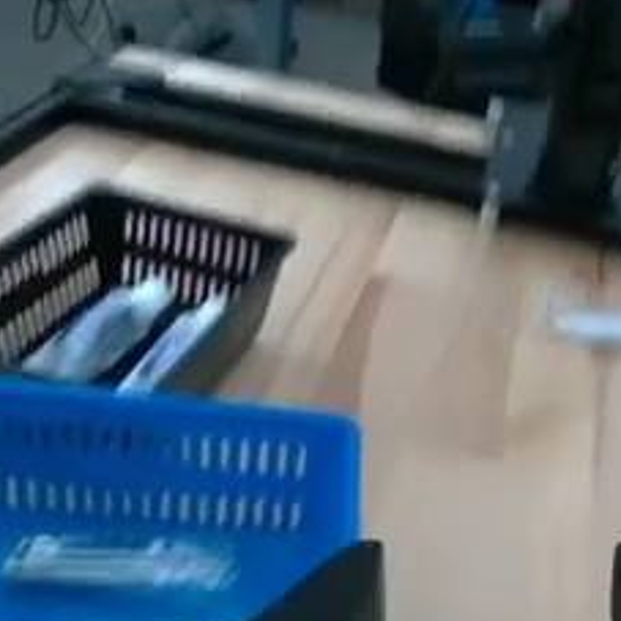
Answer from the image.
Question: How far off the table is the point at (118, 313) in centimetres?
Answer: 2.2

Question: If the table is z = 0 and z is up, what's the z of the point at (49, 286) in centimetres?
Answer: 2.3

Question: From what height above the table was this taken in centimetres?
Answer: 25.7

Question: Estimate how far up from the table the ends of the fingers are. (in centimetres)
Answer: 17.6

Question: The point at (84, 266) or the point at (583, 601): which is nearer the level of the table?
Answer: point at (583, 601)

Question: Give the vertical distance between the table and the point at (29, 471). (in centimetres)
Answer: 2.3

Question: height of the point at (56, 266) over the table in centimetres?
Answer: 2.9

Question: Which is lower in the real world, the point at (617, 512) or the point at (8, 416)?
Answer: point at (617, 512)

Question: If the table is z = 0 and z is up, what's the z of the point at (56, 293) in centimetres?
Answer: 1.8

